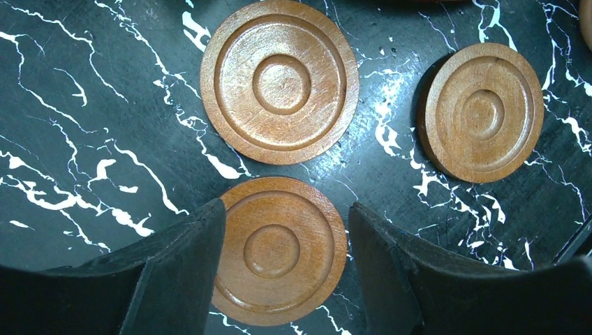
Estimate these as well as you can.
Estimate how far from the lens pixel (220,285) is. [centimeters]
Approx. 20.9 centimeters
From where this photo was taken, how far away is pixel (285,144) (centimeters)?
Approx. 20.9 centimeters
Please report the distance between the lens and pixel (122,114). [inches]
Approx. 7.7 inches
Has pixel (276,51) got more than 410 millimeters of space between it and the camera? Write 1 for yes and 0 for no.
0
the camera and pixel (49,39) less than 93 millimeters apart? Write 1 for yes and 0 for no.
0
